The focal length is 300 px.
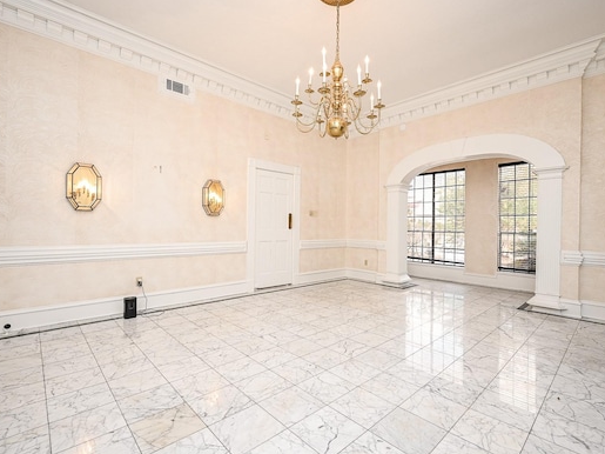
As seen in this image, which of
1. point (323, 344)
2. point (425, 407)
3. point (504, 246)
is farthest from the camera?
point (504, 246)

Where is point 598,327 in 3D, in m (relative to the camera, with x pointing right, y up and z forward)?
(4.07, -1.38, 3.89)

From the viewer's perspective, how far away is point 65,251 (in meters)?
4.11

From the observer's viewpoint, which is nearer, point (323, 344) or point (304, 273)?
point (323, 344)

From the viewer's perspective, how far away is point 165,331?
12.8 feet

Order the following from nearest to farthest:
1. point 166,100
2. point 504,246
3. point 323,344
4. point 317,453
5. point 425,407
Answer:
point 317,453 → point 425,407 → point 323,344 → point 166,100 → point 504,246

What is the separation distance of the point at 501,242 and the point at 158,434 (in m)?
7.48

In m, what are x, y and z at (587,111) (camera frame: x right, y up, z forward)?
(4.35, 1.76, 4.33)

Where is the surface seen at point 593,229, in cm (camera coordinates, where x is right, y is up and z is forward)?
(435, -4, 424)

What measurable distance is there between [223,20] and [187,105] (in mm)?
1557

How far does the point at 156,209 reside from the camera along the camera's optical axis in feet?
15.9

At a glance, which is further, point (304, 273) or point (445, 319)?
point (304, 273)

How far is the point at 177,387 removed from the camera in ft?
8.39

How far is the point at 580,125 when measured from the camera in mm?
4334

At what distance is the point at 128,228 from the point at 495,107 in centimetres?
640

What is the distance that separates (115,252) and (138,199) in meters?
0.82

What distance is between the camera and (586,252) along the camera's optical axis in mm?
4273

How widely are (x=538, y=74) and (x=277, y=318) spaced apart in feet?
18.6

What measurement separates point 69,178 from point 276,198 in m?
3.36

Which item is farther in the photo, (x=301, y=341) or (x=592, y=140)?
(x=592, y=140)

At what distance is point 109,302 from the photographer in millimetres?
4445

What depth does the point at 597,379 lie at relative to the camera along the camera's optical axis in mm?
2539

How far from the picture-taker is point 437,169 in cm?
807
